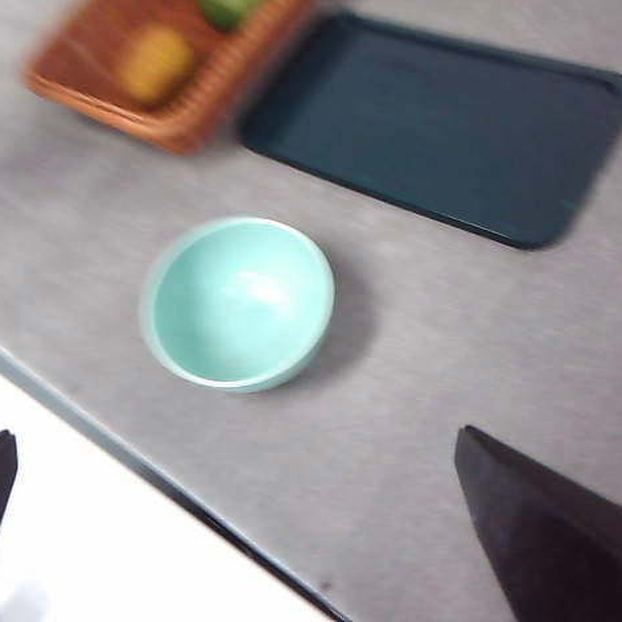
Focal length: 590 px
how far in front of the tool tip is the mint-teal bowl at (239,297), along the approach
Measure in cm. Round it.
29

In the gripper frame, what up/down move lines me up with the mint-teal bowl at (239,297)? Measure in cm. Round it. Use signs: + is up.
-8

